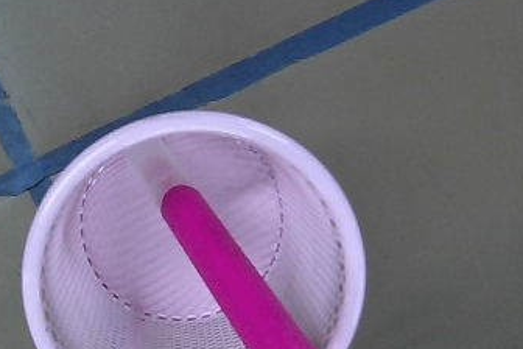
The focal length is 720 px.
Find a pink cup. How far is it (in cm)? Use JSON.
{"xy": [134, 337], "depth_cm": 26.0}
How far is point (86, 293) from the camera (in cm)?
25.2
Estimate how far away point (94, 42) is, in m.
0.268
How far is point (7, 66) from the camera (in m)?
0.270
